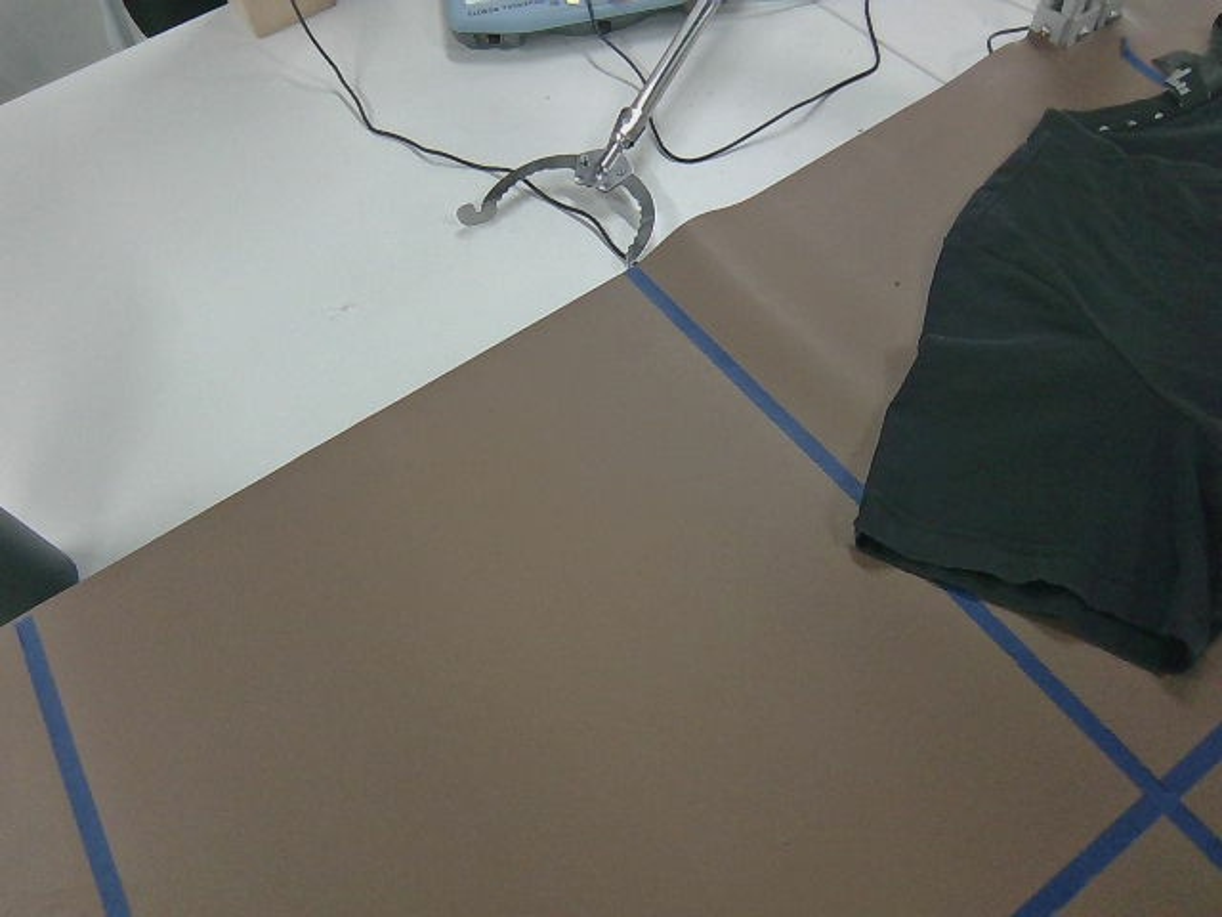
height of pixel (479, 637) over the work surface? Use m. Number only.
0.000
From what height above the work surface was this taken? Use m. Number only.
0.421
